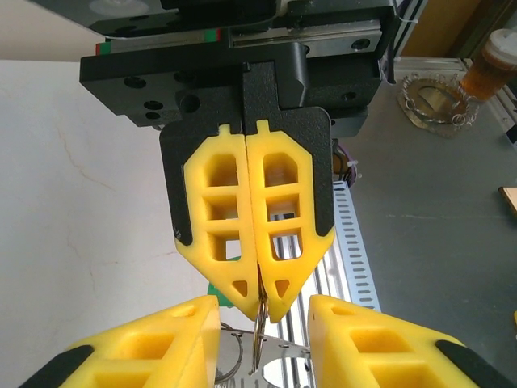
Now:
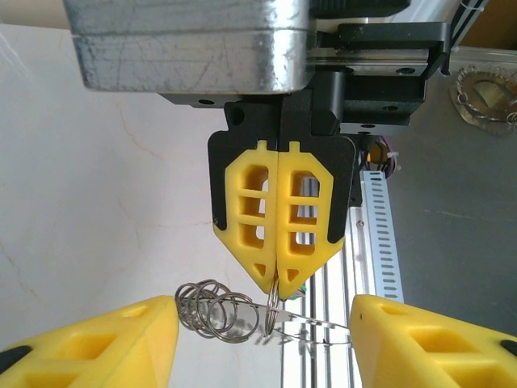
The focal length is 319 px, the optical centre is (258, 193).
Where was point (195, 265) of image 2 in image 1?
[159, 301]
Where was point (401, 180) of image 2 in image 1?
[363, 188]
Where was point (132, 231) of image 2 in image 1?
[84, 272]
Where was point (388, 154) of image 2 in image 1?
[348, 164]
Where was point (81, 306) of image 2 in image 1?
[27, 368]
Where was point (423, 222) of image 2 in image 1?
[390, 228]
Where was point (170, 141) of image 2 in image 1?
[122, 170]
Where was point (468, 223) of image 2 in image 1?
[432, 224]
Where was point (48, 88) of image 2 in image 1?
out of view
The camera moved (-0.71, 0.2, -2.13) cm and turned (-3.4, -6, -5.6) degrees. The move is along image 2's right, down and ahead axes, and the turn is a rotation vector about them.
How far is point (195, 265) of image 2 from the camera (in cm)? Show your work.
Same point in image 1: (159, 301)
Lens distortion: small
Without the rotation = (159, 301) rotated by (3.4, 6, 5.6) degrees = (187, 270)
Parallax in x = 187 − 195 = -8 px, too small to triangulate
Estimated depth ≈ 46.3 cm
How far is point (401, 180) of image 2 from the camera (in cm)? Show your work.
Same point in image 1: (363, 188)
Lens distortion: small
Without the rotation = (363, 188) rotated by (3.4, 6, 5.6) degrees = (403, 181)
Parallax in x = 403 − 401 = 2 px, too small to triangulate
Estimated depth ≈ 55.1 cm
